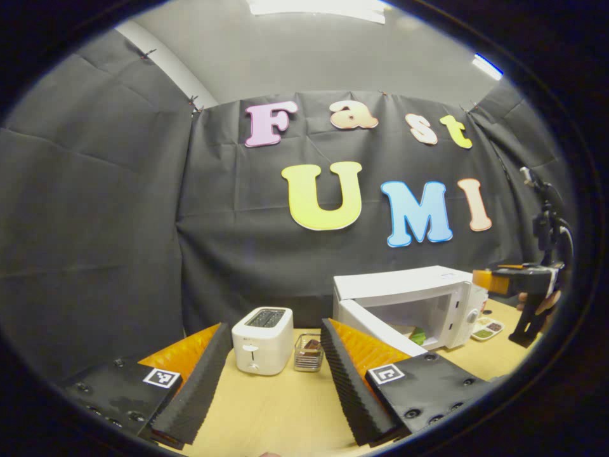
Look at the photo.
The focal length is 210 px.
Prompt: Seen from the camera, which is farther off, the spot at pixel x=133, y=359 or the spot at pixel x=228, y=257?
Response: spot at pixel x=228, y=257

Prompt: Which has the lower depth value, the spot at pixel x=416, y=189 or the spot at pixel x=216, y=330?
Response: spot at pixel x=216, y=330

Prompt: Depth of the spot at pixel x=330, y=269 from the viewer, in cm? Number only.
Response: 80.5

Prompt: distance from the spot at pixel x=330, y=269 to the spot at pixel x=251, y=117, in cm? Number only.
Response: 99.9

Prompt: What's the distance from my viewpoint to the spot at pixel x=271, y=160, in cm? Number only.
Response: 90.4

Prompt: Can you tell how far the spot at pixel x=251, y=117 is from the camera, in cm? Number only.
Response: 96.7

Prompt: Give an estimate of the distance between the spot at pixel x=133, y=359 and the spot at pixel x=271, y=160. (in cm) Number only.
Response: 113.6

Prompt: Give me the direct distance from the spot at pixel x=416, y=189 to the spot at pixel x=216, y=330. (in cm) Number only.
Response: 99.4

